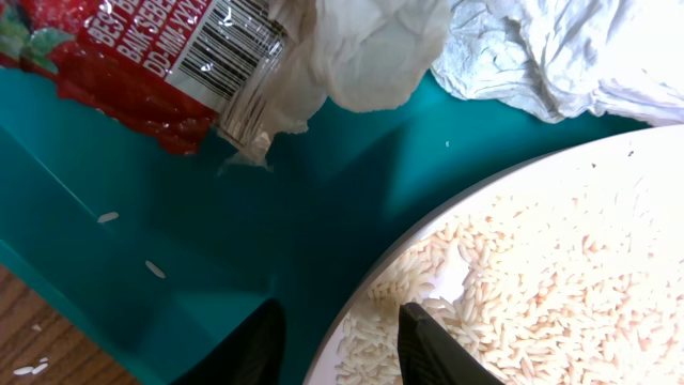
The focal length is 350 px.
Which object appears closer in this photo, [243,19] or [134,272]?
[243,19]

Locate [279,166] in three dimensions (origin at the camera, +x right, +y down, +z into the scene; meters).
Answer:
(-0.017, -0.007, 0.094)

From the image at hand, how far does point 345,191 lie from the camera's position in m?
0.096

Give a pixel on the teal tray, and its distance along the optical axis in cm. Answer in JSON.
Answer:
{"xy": [321, 203], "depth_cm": 9.8}

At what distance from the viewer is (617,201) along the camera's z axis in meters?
0.090

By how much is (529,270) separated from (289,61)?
0.273ft

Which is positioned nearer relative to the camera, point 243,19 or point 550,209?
point 243,19

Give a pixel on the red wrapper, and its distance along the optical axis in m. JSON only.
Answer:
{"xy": [128, 54], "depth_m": 0.063}

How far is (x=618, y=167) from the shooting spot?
0.279ft

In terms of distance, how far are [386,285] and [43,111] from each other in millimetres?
100

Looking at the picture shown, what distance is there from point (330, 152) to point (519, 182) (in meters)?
0.049

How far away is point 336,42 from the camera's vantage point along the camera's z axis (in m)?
0.055

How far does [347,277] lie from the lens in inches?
4.13

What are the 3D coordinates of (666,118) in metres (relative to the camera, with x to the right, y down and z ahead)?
(0.076, -0.018, 0.081)

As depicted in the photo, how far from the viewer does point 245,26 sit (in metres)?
0.068

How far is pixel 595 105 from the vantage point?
8.1 centimetres

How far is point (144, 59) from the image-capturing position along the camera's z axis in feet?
0.212

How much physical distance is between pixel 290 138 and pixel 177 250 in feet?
0.156

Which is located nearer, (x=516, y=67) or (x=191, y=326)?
(x=516, y=67)
